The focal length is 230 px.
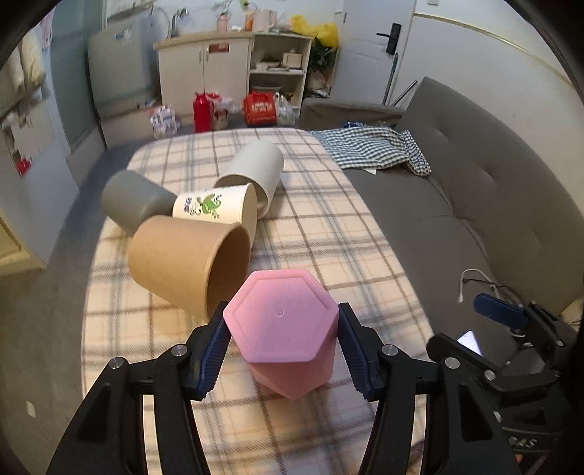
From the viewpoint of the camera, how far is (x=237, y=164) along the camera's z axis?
0.798ft

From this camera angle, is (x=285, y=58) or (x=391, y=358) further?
(x=285, y=58)

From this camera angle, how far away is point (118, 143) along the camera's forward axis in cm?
136.1

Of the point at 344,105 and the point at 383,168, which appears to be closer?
the point at 383,168

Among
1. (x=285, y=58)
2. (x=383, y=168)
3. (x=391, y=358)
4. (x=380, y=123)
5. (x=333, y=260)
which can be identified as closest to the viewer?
(x=391, y=358)

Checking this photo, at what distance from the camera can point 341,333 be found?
0.103m

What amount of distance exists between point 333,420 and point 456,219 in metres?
0.875

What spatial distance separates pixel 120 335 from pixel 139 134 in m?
1.879

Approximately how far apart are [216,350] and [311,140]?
1.509 feet

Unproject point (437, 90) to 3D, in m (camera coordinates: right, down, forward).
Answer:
(0.715, -0.742, 0.651)

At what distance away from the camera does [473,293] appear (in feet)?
1.604

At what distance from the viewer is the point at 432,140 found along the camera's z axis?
760 mm

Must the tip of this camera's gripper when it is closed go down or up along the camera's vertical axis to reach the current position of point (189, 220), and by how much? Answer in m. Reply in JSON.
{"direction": "up", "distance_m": 0.059}

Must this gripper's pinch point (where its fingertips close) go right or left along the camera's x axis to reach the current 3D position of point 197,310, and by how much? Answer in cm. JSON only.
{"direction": "left", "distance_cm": 6.2}

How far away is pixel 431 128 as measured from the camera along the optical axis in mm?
745

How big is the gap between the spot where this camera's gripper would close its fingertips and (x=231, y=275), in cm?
10.8

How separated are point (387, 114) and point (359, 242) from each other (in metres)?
1.036

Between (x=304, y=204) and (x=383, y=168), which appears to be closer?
(x=304, y=204)

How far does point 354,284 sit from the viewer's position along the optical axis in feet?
0.798

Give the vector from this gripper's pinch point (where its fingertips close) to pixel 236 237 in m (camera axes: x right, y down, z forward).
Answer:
(-0.043, -0.046, 0.074)

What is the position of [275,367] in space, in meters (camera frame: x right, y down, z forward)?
(-0.003, 0.050, 0.087)

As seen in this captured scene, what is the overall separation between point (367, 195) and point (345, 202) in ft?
1.338

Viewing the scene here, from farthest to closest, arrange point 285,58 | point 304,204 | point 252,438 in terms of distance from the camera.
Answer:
point 285,58 → point 304,204 → point 252,438

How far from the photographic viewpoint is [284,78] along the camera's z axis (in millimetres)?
1567

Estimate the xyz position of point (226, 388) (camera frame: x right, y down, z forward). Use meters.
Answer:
(-0.050, 0.121, 0.166)

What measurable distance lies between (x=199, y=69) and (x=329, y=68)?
1165mm

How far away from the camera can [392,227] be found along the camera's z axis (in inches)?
23.89
